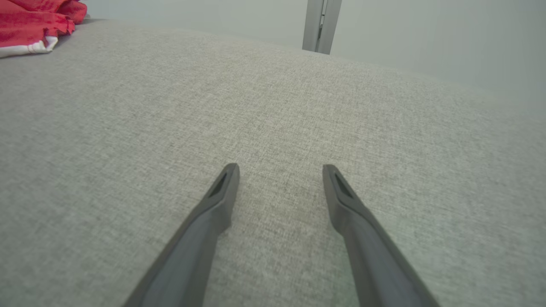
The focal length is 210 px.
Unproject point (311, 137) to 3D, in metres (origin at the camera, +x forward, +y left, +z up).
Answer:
(0.134, -0.025, 0.009)

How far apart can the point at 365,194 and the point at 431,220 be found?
0.031 m

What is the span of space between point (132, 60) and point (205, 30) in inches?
19.33

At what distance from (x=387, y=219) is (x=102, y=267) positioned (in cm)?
12.2

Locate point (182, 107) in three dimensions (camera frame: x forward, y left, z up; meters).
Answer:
(0.151, 0.065, 0.032)

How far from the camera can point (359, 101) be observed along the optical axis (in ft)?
0.555

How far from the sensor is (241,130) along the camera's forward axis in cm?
13.6

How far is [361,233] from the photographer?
0.226 feet

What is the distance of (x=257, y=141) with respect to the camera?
129 millimetres

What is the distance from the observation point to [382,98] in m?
0.177

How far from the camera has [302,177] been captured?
4.40 inches

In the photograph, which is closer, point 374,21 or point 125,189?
point 125,189

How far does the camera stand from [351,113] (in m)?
0.156

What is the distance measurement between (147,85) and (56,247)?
0.129 m

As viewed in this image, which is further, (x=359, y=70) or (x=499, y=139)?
(x=359, y=70)

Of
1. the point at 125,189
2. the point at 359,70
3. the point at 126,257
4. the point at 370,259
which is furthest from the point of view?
the point at 359,70

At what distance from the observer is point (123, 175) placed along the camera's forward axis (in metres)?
0.109

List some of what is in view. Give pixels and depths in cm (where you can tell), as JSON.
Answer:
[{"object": "grey post", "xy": [320, 25], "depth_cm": 52.1}, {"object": "garment", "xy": [30, 21]}]
